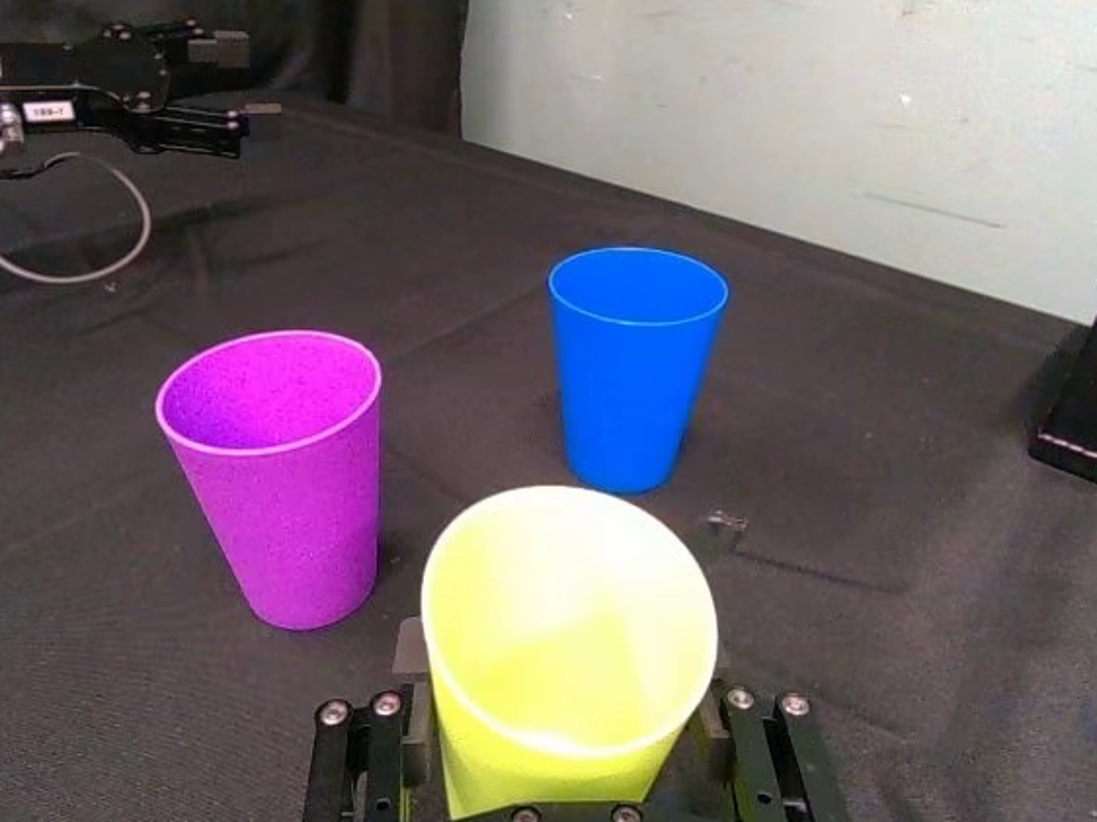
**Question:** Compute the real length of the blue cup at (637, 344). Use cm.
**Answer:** The maximum extent of the blue cup at (637, 344) is roughly 9.6cm.

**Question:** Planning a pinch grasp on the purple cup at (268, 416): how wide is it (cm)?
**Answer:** The purple cup at (268, 416) is roughly 5.3cm across.

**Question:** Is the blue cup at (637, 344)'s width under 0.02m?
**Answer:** no

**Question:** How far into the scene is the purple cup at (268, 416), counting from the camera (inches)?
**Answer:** The depth of the purple cup at (268, 416) is 10.1in.

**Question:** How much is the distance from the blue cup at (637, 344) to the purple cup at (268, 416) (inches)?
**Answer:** The 3D distance between the blue cup at (637, 344) and the purple cup at (268, 416) comes to 4.9in.

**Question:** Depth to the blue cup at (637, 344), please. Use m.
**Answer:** Seen from the camera, the blue cup at (637, 344) lies at a depth of 0.255m.

